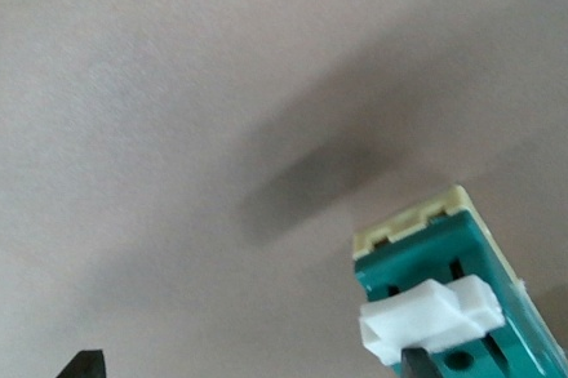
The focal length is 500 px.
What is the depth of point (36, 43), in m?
0.174
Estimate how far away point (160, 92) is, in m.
0.175
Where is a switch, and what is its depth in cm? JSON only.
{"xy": [502, 368], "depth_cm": 15.0}
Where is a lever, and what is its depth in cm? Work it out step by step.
Pixel: (431, 318)
Edges: (361, 341), (494, 295)
Size in pixels = sqrt((494 - 361)^2 + (341 - 295)^2) = 141 px
Real size ≈ 4.1 cm
Distance from the camera = focal length * real size / size in pixels = 500 * 4.1 / 141 = 14.5 cm
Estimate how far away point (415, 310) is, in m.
0.143
